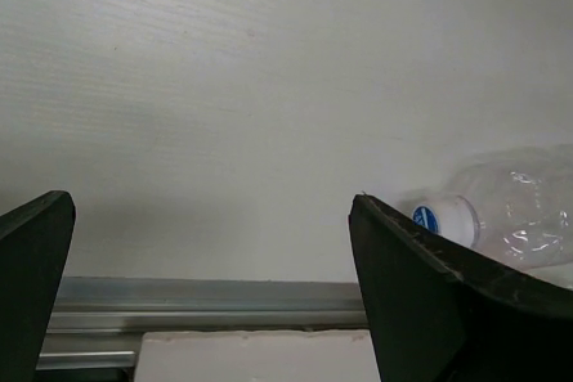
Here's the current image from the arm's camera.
Ignoring sideways offset, the bottle at pixel (564, 203) is ahead of the fingertips along the tool axis by 4.4 inches.
The side of the gripper that the bottle at pixel (564, 203) is on is the right.
